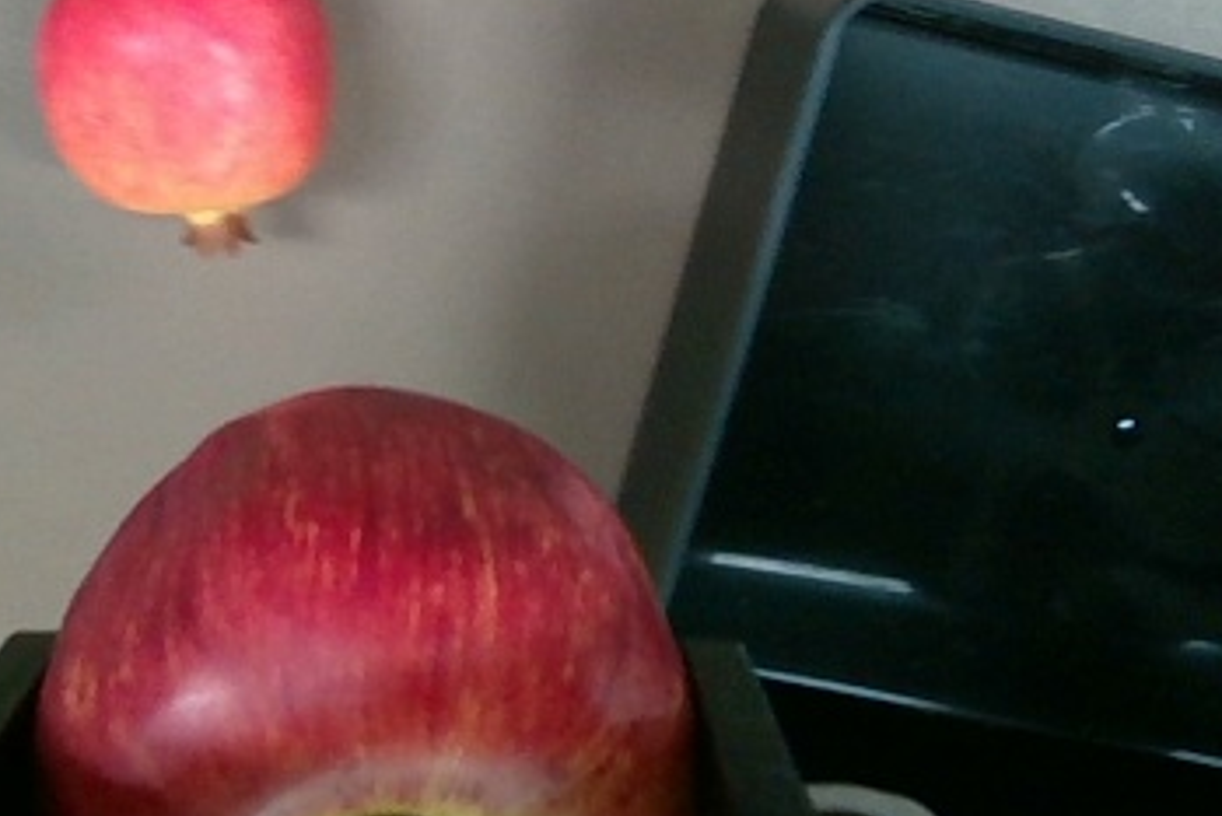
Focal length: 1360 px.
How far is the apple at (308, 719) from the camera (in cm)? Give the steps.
Physical span ≈ 6.4 cm
Edge pixels: (40, 719), (691, 719)
Apparent span = 691 - 40 = 651 px
Distance = focal length · physical span / apparent span = 1360 · 6.4 / 651 = 13.4 cm
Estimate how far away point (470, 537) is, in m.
0.131
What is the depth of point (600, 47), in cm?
39.6
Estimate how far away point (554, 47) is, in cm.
39.6
